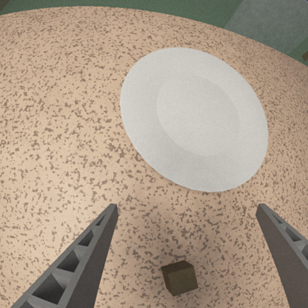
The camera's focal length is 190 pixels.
Tell me the end-effector-frame translation to the plate seen at [194, 119].
=> right by 0.9 in, up by 0.4 in, forward by 7.6 in
what's the in-plane offset to the cube seen at [179, 277] from the tool tip's line
=> left by 0.0 in, down by 5.0 in
